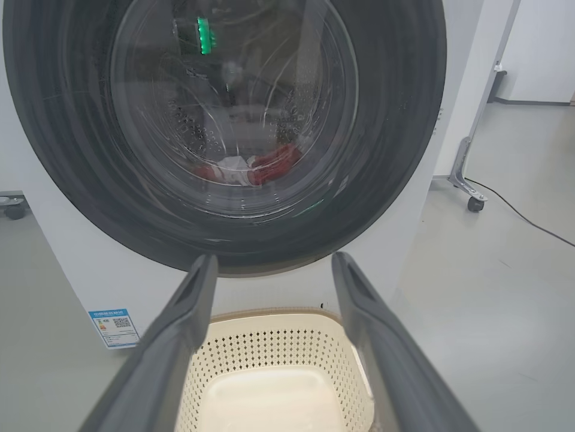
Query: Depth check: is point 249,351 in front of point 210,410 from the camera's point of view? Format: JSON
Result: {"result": false}
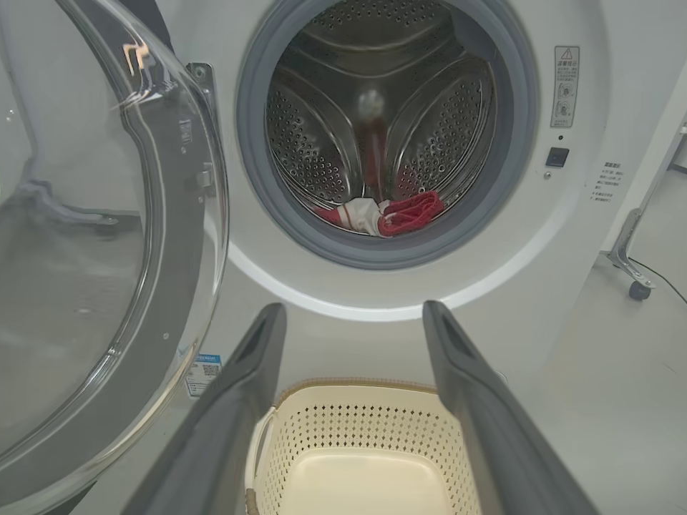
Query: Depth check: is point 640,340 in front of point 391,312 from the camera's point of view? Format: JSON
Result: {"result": false}
